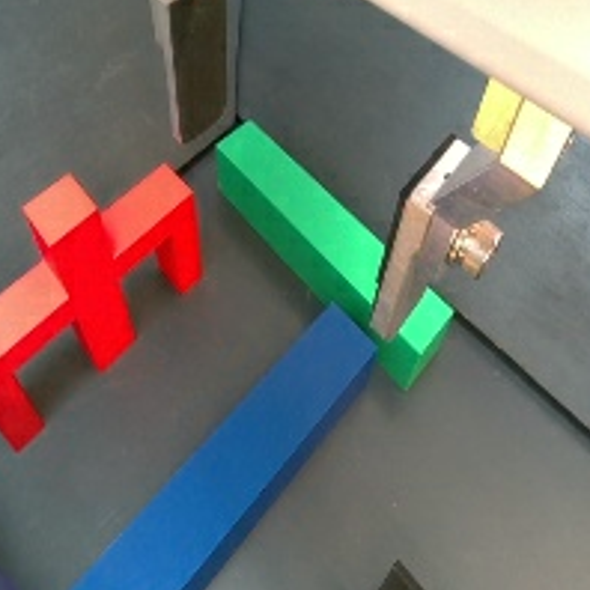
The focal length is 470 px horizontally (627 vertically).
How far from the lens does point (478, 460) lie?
0.995 ft

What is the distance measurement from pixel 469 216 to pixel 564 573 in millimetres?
236

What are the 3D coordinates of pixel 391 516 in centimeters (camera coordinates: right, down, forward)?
(5.7, 9.9, 28.2)

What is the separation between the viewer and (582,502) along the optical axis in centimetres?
29.6

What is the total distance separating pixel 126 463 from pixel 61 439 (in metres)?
0.046

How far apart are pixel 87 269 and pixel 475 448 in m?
0.253

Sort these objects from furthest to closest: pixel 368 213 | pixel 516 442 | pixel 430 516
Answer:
1. pixel 368 213
2. pixel 516 442
3. pixel 430 516

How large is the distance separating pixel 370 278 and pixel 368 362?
0.158 ft

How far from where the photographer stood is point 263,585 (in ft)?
0.852

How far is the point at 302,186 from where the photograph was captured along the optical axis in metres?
0.353

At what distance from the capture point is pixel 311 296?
1.156 feet

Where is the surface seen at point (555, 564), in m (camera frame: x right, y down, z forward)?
(0.148, 0.116, 0.277)

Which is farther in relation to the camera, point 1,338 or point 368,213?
point 368,213

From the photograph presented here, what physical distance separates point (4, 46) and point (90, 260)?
6.10 inches

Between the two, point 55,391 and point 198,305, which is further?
point 198,305

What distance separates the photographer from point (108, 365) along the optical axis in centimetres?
31.3

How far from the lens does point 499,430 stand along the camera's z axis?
1.029 ft

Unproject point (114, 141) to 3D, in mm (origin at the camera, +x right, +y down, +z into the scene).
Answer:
(-143, -92, 360)

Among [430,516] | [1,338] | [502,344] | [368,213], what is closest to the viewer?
[1,338]

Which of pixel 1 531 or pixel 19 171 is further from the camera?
pixel 19 171

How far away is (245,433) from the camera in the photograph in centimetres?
26.0

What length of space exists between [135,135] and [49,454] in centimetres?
19.6

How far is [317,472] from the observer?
0.292 m
